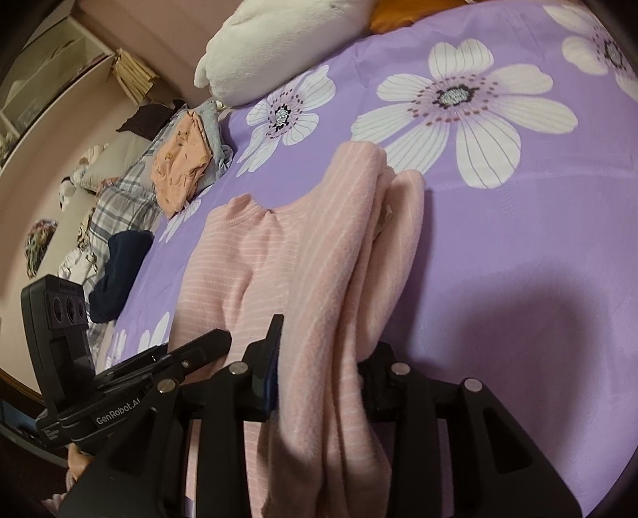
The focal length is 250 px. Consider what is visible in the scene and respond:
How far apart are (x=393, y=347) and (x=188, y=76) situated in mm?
1576

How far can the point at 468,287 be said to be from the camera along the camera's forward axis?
0.320ft

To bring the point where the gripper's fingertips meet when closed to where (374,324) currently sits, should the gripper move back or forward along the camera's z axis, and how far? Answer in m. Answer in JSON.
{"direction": "back", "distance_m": 0.043}

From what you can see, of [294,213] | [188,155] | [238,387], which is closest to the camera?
[238,387]

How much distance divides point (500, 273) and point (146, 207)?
1019 millimetres

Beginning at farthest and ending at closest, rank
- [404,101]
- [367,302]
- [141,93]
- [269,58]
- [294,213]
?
[141,93]
[269,58]
[404,101]
[294,213]
[367,302]

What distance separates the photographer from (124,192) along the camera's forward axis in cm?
74.5

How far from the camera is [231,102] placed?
0.415 meters

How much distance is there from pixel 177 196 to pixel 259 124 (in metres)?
0.255

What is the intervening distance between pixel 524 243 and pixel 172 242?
0.526m

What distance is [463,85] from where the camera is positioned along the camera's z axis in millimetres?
163

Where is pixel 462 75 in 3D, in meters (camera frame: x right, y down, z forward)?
(0.152, -0.199, 0.171)

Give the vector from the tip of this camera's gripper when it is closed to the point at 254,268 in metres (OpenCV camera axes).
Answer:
(-0.043, -0.032, 0.023)

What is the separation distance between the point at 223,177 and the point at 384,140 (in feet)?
1.114

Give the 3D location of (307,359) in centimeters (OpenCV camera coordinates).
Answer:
(-0.4, 2.9, 6.8)

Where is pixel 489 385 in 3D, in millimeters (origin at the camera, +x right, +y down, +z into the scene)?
(69, 50, 72)

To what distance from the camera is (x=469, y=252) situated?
10.4 cm

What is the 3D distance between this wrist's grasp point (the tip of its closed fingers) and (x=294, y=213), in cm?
7.9

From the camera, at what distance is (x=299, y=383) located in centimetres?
6.5

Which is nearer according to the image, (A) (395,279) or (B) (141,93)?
(A) (395,279)

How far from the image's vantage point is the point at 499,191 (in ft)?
0.347

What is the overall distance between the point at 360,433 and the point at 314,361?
0.030 metres

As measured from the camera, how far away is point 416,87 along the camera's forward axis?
0.205 meters

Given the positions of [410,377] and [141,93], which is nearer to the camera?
[410,377]

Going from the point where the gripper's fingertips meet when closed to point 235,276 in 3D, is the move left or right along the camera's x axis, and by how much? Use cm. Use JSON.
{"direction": "left", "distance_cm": 5.6}

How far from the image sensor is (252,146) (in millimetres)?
410

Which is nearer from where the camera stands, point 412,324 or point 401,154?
point 412,324
